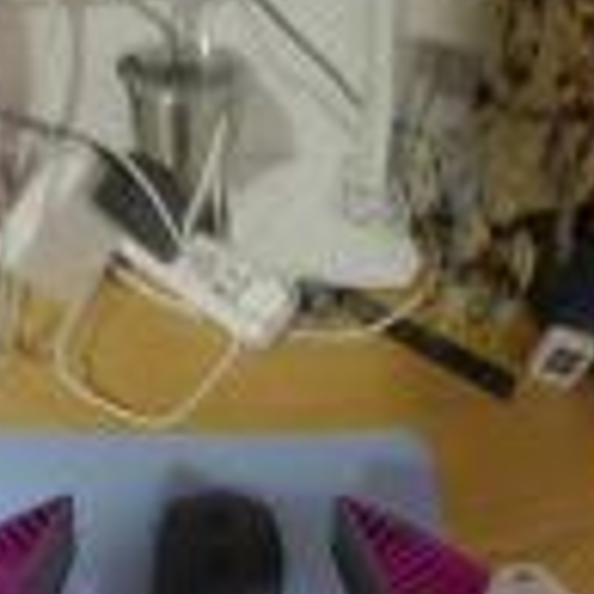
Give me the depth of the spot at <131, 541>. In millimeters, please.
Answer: I'd estimate 239 mm.
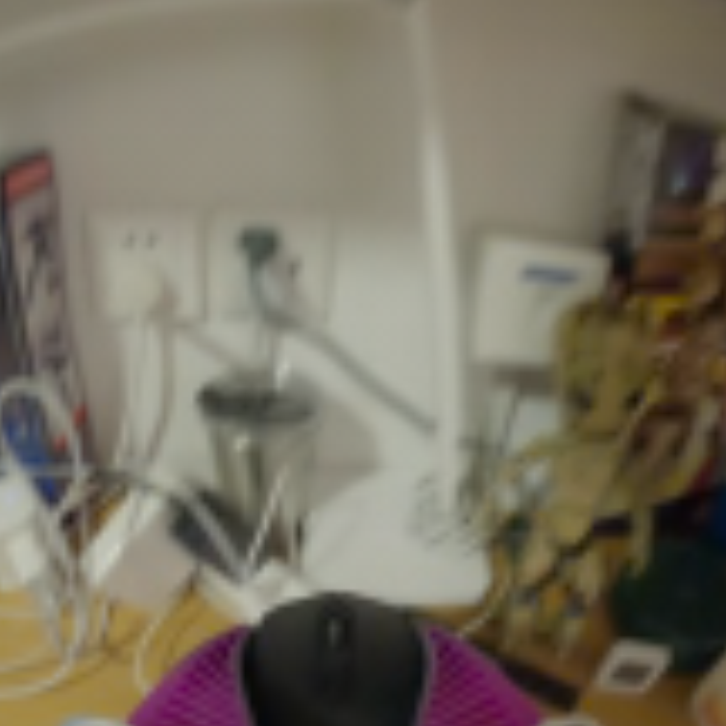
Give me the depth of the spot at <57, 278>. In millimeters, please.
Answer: I'd estimate 407 mm.
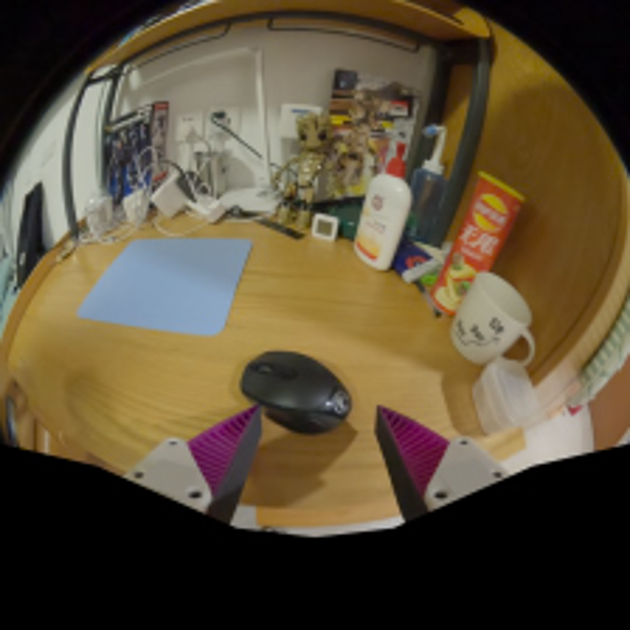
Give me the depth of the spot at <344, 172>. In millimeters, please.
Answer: I'd estimate 476 mm.
